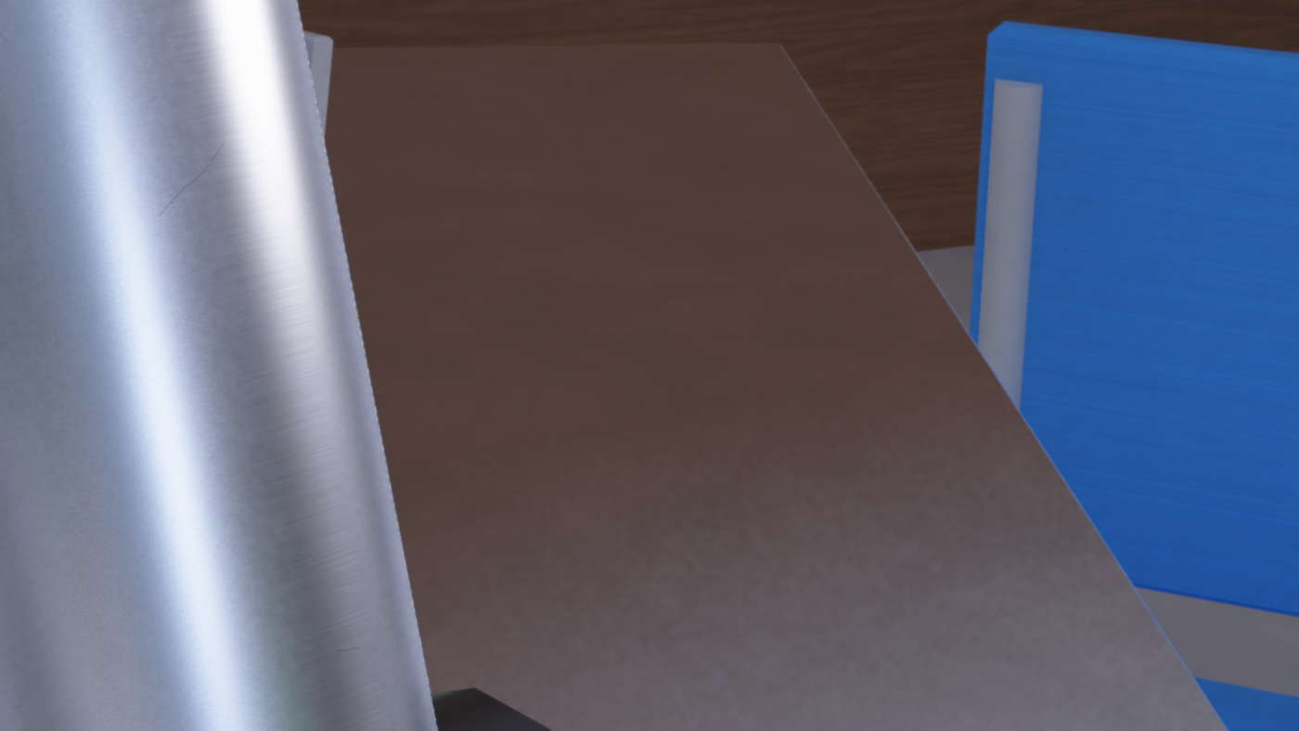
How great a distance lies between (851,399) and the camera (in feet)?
3.723

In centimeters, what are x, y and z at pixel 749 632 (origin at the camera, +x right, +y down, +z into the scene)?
(3.4, 9.1, 93.0)

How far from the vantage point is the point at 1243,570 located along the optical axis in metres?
1.594

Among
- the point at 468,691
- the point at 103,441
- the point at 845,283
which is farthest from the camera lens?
the point at 845,283

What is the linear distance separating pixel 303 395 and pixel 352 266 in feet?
2.778

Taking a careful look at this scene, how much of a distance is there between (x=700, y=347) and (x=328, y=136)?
0.378 meters

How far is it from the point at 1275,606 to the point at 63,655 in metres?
1.248

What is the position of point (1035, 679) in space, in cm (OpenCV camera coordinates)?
(12.8, 10.4, 90.1)

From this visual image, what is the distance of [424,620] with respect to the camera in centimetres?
93.4

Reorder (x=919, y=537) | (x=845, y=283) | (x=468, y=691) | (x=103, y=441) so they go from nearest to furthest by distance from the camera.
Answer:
(x=103, y=441)
(x=468, y=691)
(x=919, y=537)
(x=845, y=283)

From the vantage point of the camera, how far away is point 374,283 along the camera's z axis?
1.262 meters

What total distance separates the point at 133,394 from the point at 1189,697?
0.540m

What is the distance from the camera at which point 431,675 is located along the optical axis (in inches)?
35.27

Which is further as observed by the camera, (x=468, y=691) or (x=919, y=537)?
(x=919, y=537)

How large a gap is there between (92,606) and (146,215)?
64mm

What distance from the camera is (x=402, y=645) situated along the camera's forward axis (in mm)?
462

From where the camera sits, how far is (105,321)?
42.7 cm

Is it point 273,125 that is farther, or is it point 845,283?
point 845,283

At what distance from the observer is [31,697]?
445 millimetres

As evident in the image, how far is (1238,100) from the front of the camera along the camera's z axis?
1.505m

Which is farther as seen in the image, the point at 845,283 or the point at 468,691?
the point at 845,283

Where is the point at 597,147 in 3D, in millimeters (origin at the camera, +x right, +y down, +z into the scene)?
(-29, -119, 1479)

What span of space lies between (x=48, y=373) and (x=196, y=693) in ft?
0.185
